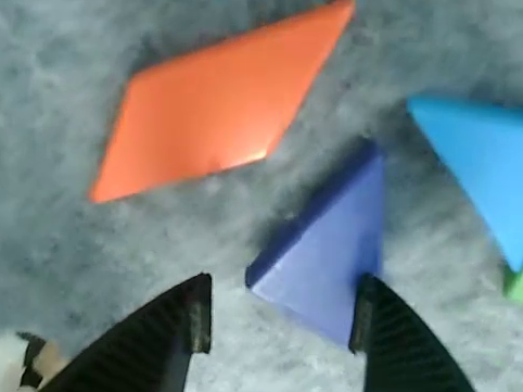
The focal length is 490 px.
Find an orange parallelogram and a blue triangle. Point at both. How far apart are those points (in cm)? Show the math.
Orange parallelogram: pixel (208, 111), depth ≈ 10.3 cm
Blue triangle: pixel (512, 159), depth ≈ 9.8 cm
Gap in the image plane ≈ 6.2 cm
Depth gap = 10.3 − 9.8 = 0.5 cm
Total distance = √(gap in the image plane² + depth gap²) = √(6.2² + 0.5²) = 6.2 cm
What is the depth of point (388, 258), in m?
0.13
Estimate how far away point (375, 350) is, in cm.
9.5
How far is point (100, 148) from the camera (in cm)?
12.2
